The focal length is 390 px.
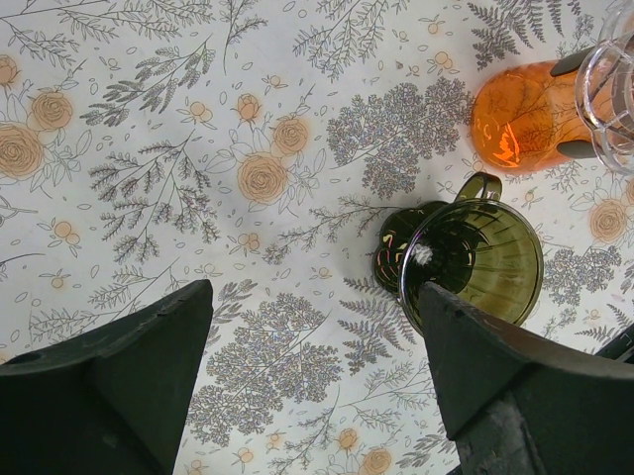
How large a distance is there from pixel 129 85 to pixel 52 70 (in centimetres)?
5.3

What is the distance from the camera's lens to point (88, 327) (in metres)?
0.308

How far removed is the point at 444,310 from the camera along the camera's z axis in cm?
12.0

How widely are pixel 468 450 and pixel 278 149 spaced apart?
10.07 inches

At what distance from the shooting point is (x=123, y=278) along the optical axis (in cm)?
30.6

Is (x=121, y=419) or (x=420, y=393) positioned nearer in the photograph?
(x=121, y=419)

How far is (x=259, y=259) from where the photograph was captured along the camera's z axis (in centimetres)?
32.0

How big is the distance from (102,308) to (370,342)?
0.226 meters

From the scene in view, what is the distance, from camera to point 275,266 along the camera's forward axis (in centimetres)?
32.3

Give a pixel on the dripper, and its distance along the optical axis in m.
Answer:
(480, 261), 0.311 m

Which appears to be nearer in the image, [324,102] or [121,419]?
[121,419]

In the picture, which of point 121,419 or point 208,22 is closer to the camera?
point 121,419

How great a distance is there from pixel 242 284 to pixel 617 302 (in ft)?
1.198

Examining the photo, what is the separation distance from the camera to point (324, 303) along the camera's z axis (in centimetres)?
33.4

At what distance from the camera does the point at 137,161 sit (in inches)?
11.63

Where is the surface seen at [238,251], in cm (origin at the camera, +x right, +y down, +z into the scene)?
(-6.6, 0.9, 31.7)

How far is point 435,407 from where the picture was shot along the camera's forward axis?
0.365 m

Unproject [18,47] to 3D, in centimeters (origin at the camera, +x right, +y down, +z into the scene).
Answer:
(-21.4, -13.9, 27.3)
